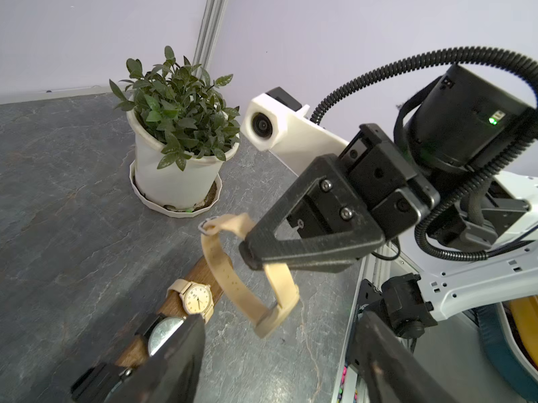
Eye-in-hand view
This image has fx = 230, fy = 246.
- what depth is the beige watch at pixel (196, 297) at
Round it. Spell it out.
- twenty-six centimetres
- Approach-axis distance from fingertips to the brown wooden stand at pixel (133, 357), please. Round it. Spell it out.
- six centimetres
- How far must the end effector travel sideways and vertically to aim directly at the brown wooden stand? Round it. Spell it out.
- left thirteen centimetres, down thirteen centimetres
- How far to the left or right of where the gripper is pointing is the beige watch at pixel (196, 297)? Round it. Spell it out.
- left nine centimetres
